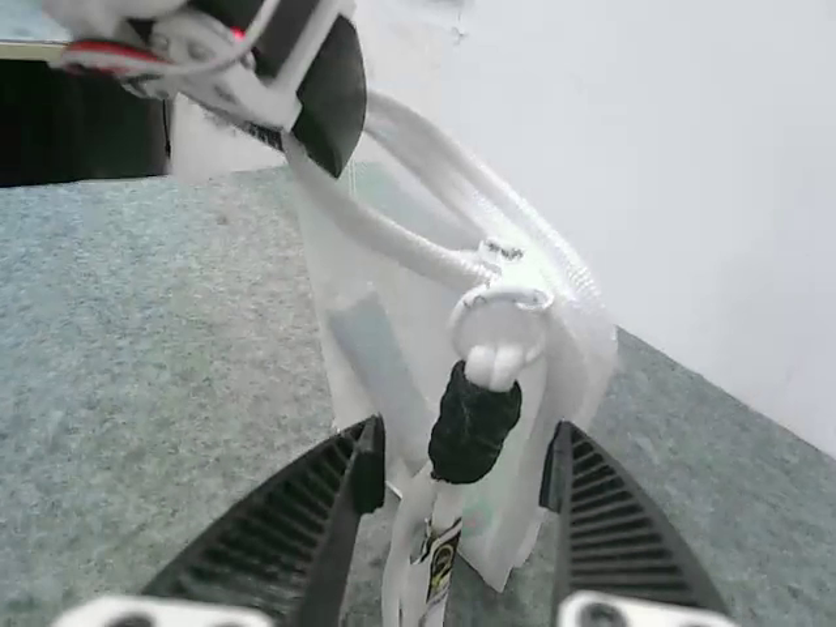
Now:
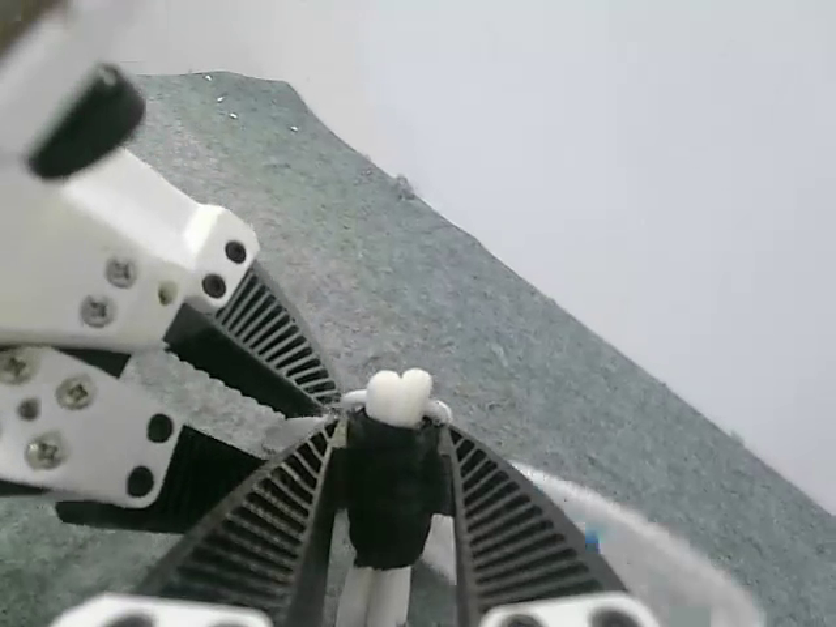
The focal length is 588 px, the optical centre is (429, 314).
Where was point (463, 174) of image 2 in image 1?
[577, 227]
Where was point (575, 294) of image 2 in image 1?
[729, 360]
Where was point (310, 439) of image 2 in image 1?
on the gripper
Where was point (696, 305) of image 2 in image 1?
out of view
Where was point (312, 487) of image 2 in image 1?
on the gripper
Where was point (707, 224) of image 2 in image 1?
out of view
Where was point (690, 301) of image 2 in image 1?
out of view
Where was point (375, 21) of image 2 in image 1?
[471, 74]
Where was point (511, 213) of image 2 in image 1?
[639, 267]
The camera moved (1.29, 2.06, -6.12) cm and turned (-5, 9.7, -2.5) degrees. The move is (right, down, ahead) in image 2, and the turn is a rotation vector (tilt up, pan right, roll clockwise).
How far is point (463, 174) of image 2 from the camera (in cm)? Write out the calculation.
Match in image 1: (577, 227)
Lens distortion: small
Corrected for the turn = (577, 227) rotated by (5, -9.7, 2.5) degrees = (481, 181)
Shift in x = 481 - 463 = 18 px
Pixels from centre = 481 - 429 = 52 px
Depth = (focal length * move right - pixels from centre * move ahead) / shift = (588 * 1.29 - 52 * (-6.12)) / 18 = (758.52 - (-318.24)) / 18 = 1076.76 / 18 = 59.8 cm
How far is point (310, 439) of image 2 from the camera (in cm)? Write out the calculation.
Match in image 1: it moves with the camera, so can't triangulate
Depth by eye ≈ 12.1 cm
